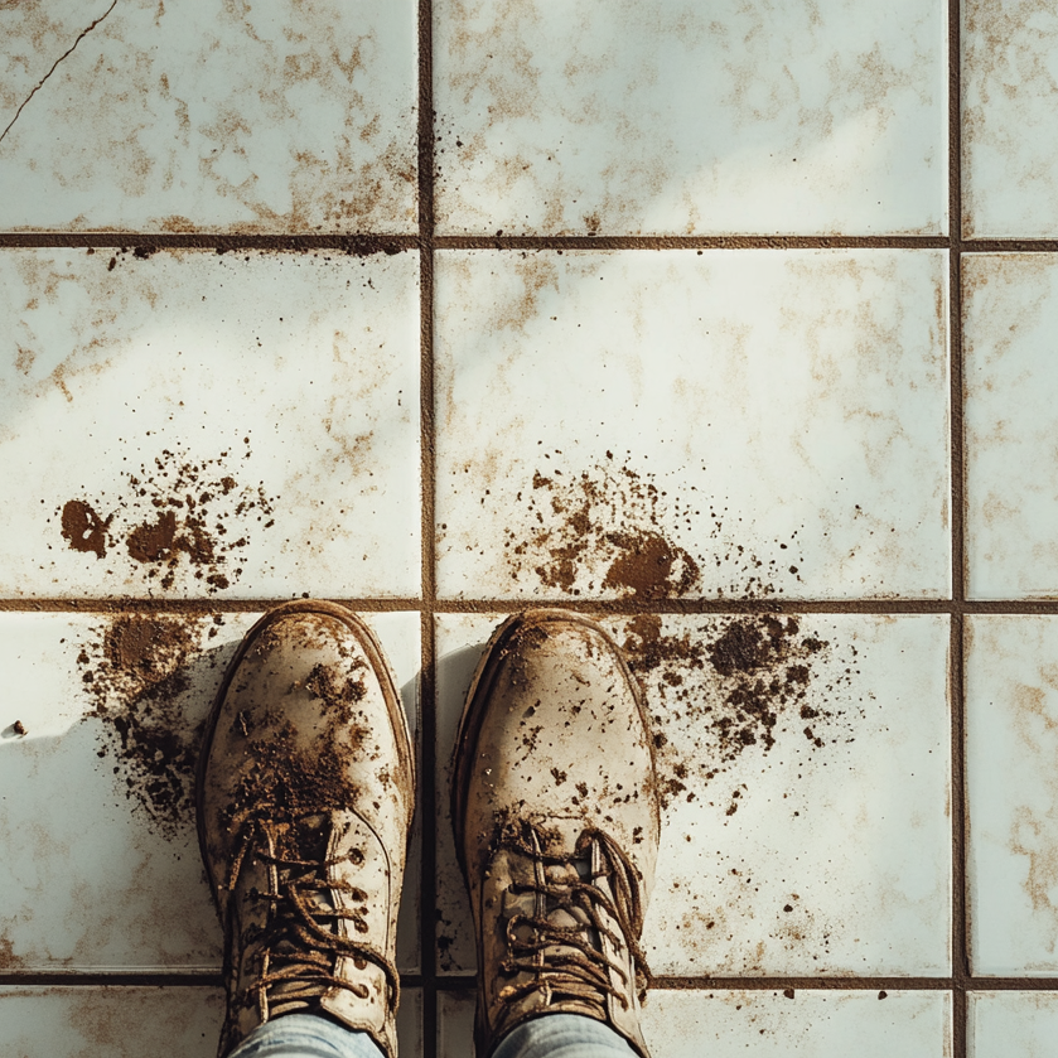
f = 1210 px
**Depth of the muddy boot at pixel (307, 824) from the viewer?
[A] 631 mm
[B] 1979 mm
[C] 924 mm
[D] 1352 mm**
A

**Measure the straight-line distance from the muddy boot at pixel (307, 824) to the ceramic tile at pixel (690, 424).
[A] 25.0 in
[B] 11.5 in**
B

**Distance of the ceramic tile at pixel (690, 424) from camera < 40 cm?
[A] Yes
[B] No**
B

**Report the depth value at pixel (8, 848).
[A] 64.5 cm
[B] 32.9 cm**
A

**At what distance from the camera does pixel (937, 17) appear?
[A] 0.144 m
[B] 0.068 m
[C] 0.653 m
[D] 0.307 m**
C

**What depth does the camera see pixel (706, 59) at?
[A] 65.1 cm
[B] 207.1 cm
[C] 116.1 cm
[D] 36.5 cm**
A

